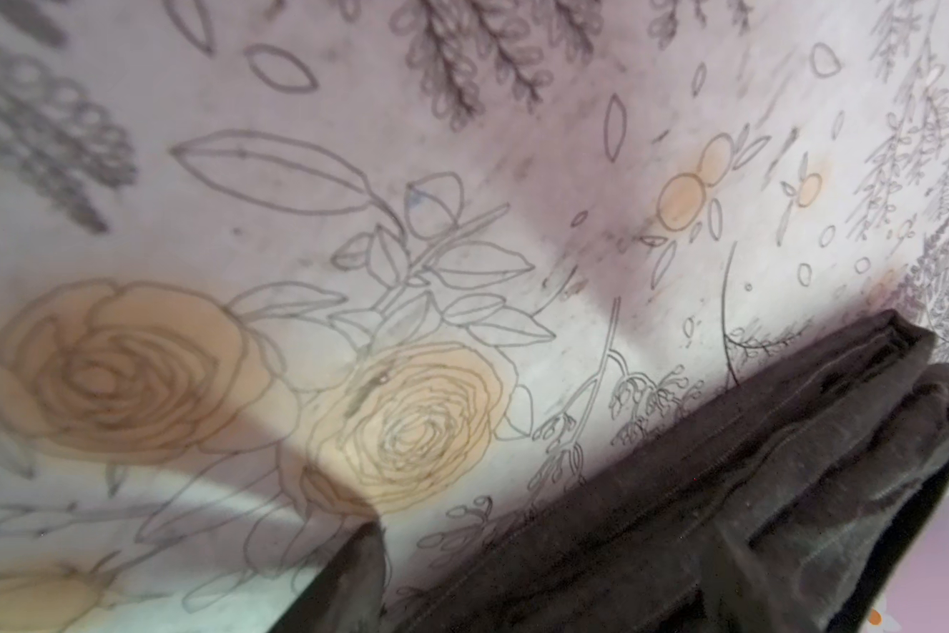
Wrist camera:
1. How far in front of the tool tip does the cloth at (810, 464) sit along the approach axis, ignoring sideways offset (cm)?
3.7 cm
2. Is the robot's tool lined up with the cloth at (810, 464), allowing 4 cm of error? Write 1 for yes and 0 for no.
0
